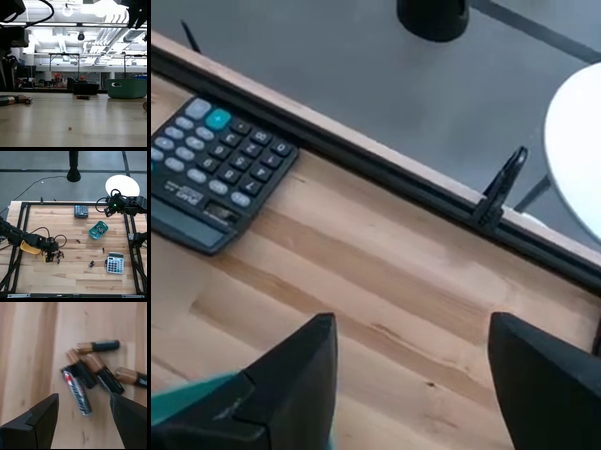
Left or right: where is the dark calculator near x=196, y=173 relative to the jaws?
Left, as far as I can tell.
